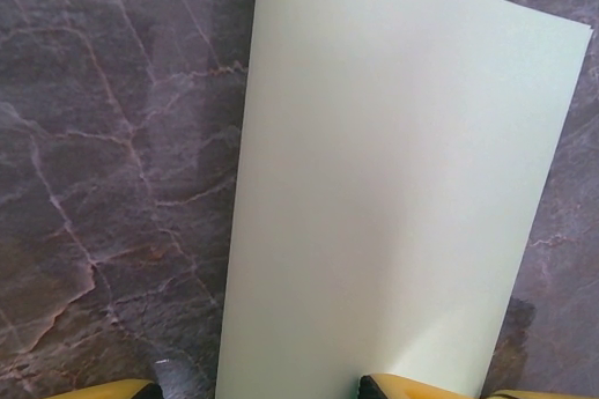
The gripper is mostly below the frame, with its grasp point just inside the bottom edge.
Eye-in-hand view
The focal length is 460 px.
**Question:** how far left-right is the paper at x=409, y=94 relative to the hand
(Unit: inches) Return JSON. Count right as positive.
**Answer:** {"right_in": 1.2}

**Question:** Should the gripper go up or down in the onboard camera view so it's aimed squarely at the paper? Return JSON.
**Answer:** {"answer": "up"}

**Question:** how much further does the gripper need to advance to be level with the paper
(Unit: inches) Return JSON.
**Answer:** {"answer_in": 0.9}

